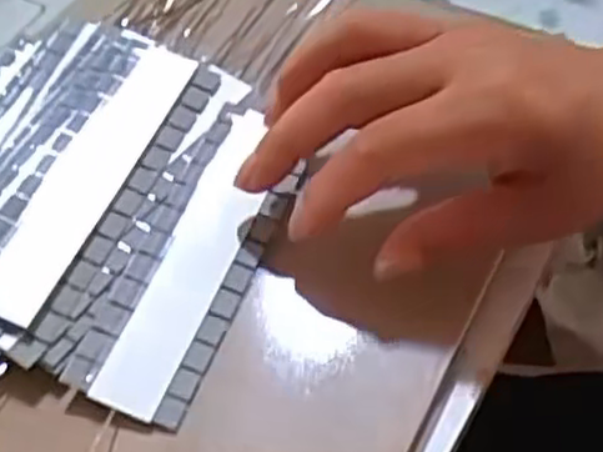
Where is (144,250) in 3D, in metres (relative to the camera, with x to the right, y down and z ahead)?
(-0.055, 0.008, 0.307)

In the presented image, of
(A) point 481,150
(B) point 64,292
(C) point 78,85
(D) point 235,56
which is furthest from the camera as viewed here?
(D) point 235,56

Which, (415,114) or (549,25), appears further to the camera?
(549,25)

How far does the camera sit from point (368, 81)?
280mm

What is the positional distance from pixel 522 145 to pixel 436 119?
1.06 inches

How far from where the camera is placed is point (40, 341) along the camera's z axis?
0.933ft

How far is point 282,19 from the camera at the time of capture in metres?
0.36

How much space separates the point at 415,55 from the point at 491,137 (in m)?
0.04

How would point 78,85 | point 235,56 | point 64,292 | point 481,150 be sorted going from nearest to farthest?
point 481,150
point 64,292
point 78,85
point 235,56

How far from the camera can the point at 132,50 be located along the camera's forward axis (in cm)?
34.3

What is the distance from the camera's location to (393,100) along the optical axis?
28.0 cm

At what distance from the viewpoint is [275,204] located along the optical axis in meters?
0.32

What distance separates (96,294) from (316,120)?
9.4 cm

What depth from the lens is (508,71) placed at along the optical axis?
0.871ft

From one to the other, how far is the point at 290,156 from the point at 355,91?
0.03 metres

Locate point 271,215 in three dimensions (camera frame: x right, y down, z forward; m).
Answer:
(-0.011, -0.004, 0.322)

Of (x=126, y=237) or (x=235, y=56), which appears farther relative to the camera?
(x=235, y=56)

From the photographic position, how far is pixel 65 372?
0.28 meters

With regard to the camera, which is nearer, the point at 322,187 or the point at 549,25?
the point at 322,187

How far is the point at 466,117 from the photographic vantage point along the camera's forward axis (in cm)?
26.1

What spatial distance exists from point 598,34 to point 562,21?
0.02 m

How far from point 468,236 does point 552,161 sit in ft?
0.12

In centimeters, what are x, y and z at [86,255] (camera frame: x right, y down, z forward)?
(-7.3, 1.0, 30.2)
